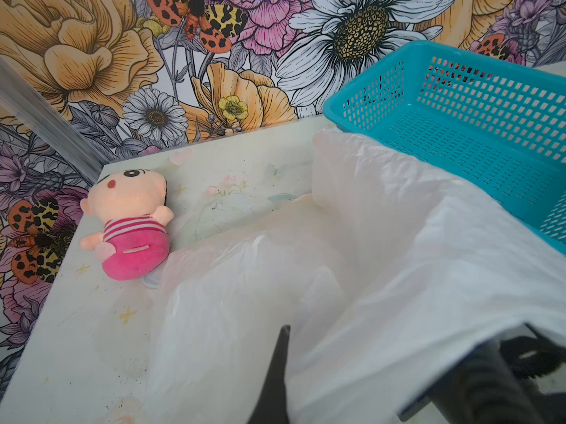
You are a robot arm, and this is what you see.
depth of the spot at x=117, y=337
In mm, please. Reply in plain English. The camera sees the spot at x=117, y=337 at a depth of 350 mm.
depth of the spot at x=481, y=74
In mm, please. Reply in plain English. The camera sees the spot at x=481, y=74 at a depth of 379 mm.
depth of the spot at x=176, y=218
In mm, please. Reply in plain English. The camera sees the spot at x=176, y=218 at a depth of 444 mm.
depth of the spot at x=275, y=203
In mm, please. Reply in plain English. The camera sees the spot at x=275, y=203 at a depth of 424 mm.
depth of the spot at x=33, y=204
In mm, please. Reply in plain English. The camera sees the spot at x=33, y=204 at a depth of 458 mm.
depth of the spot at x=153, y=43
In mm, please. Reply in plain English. The camera sees the spot at x=153, y=43 at a depth of 419 mm.
